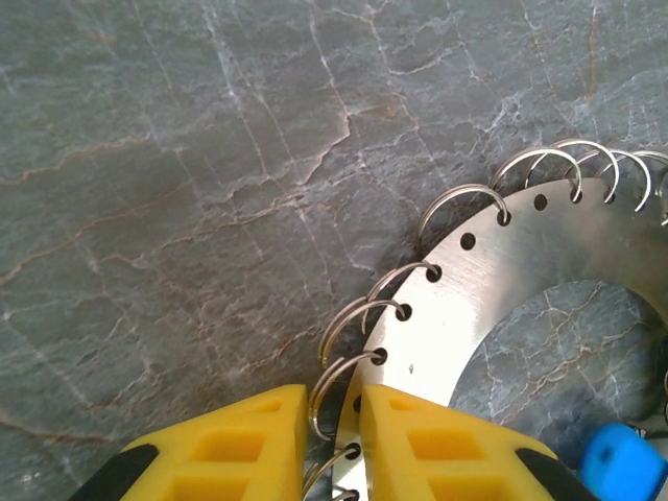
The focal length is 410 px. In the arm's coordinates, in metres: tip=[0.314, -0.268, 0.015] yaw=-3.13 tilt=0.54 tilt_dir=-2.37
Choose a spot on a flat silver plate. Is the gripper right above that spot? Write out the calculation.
Flat silver plate: pixel (522, 282)
Where the gripper would land: (331, 400)
Gap right in the picture ≈ 0.055 m
Gap up in the picture ≈ 0.023 m
Picture right, in the arm's axes = (cos(yaw), sin(yaw)) = (cos(-3.13), sin(-3.13)) = (-1.000, -0.012)
Picture up, in the arm's axes = (-sin(yaw), cos(yaw)) = (0.012, -1.000)
Move = gap right × picture right + gap up × picture up = 0.055 × (-1.000, -0.012) + 0.023 × (0.012, -1.000) = (-0.055, -0.024) m
Target = tip + move = (0.314, -0.268) + (-0.055, -0.024) = (0.259, -0.292) m
Length of the move = √((-0.055)² + (-0.024)²) = 0.060 m
Lined up (within 0.02 m)? 0.060 ≥ 0.02, so no
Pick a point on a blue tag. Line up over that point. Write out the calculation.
Blue tag: pixel (624, 459)
Where the gripper would land: (331, 400)
Gap right in the picture ≈ 0.085 m
Gap up in the picture ≈ -0.029 m
Picture right, in the arm's axes = (cos(yaw), sin(yaw)) = (cos(-3.13), sin(-3.13)) = (-1.000, -0.012)
Picture up, in the arm's axes = (-sin(yaw), cos(yaw)) = (0.012, -1.000)
Move = gap right × picture right + gap up × picture up = 0.085 × (-1.000, -0.012) + (-0.029) × (0.012, -1.000) = (-0.085, 0.028) m
Target = tip + move = (0.314, -0.268) + (-0.085, 0.028) = (0.229, -0.240) m
Length of the move = √((-0.085)² + 0.028²) = 0.089 m
Lined up already (within 0.02 m)? 0.089 ≥ 0.02, so no
